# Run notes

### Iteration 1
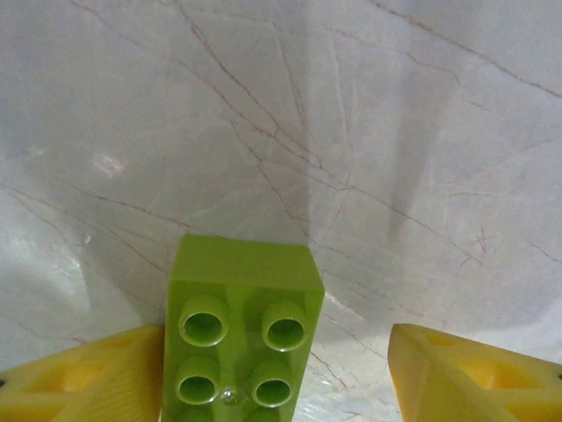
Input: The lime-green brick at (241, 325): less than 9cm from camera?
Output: Yes

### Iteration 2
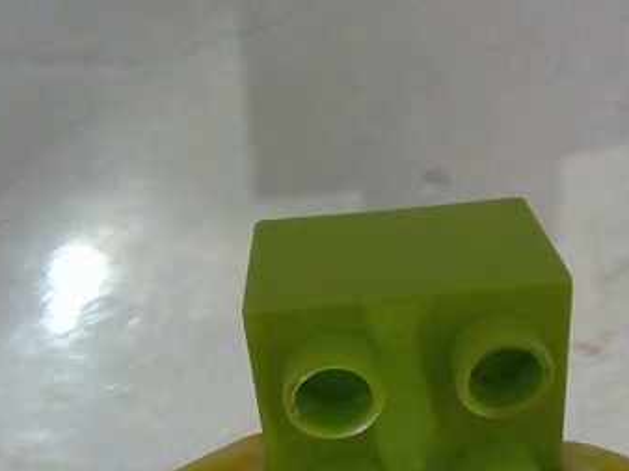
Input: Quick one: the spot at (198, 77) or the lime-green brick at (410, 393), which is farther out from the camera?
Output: spot at (198, 77)
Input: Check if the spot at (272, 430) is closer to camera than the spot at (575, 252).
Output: Yes

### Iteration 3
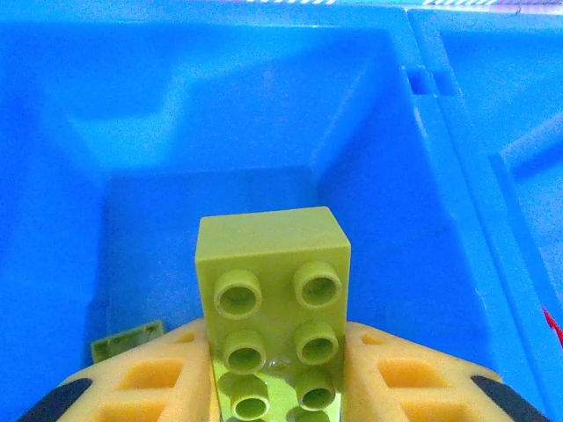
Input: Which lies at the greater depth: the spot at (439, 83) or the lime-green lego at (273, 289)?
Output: spot at (439, 83)
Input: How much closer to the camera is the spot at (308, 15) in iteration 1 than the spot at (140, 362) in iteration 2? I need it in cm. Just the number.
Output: 7.8
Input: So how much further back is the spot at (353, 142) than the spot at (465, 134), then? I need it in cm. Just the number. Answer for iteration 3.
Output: 5.1
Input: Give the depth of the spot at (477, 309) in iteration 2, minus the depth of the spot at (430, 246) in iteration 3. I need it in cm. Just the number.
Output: -4.9
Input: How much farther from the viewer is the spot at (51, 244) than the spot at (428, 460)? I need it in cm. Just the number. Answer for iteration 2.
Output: 5.5
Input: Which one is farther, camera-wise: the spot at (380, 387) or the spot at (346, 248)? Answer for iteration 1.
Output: spot at (380, 387)
